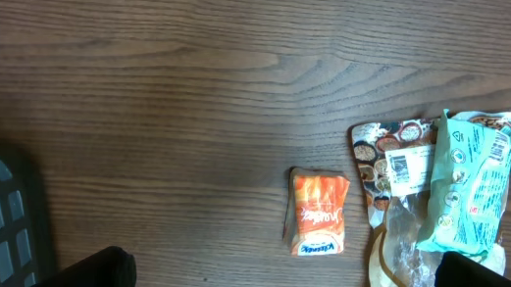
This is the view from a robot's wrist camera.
To centre the teal snack bag @ (476, 141) in a zoomed-in view, which direction should the image itself be dragged, left or right?
Answer:
Left.
Tapping the teal snack bag @ (476, 141) on its right edge sends it which way, away from the centre or toward the centre of the image?
Answer:
Toward the centre.
